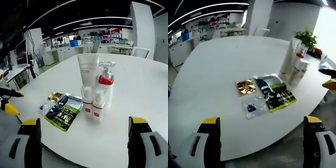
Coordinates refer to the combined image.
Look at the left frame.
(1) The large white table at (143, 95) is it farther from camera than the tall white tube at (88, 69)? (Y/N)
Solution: Y
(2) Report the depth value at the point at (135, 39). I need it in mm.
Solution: about 1777 mm
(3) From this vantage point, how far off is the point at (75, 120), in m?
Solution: about 0.231 m
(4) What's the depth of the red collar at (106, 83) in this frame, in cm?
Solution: about 17.8 cm
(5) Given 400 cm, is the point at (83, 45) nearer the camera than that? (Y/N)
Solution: Y
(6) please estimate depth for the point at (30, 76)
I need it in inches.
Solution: about 68.5 in
